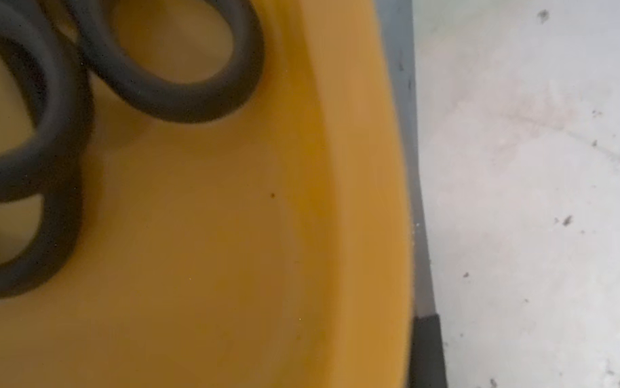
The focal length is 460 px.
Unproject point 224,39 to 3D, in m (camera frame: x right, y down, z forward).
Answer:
(-0.016, -0.029, 0.104)

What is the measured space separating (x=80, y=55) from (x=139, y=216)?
2.9 centimetres

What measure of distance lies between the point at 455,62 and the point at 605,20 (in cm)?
3.6

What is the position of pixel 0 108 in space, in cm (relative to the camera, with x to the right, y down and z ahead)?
(-5.8, -1.5, 10.5)

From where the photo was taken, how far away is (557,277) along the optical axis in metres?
0.09

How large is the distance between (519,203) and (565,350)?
0.03 metres

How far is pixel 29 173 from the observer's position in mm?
86

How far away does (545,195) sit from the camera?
94mm

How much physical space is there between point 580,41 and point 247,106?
0.07 meters

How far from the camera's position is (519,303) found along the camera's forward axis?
3.60 inches

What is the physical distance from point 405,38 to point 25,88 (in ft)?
0.24

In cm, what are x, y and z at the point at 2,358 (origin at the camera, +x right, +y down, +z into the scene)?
(-5.9, 3.1, 10.2)

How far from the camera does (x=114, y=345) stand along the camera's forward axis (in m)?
0.10

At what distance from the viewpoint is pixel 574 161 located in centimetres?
9.4

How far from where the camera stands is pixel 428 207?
0.10 meters

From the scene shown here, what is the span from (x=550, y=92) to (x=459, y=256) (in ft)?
0.13

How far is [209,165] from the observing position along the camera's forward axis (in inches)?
3.99

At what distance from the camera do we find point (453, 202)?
0.10 m
